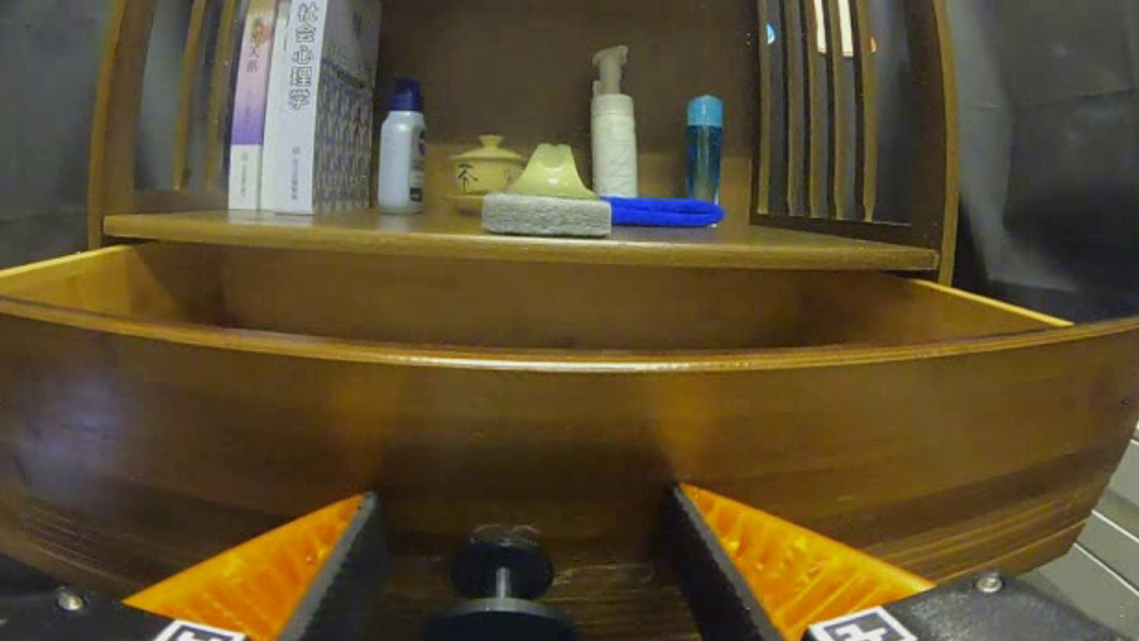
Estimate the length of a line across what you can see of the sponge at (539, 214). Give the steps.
True size ≈ 7.3 cm
Edge pixels: (482, 211), (609, 219)
Size in pixels = √((609 - 482)² + (219 - 211)²) = 127 px
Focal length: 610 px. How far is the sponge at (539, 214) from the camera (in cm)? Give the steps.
Distance from the camera = focal length · true size / size in pixels = 610 · 7.3 / 127 = 35.1 cm
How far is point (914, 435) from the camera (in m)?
0.14
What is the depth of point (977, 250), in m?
0.93
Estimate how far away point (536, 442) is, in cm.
14.3
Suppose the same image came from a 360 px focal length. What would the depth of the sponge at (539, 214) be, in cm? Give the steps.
Distance from the camera = focal length · true size / size in pixels = 360 · 7.3 / 127 = 20.7 cm
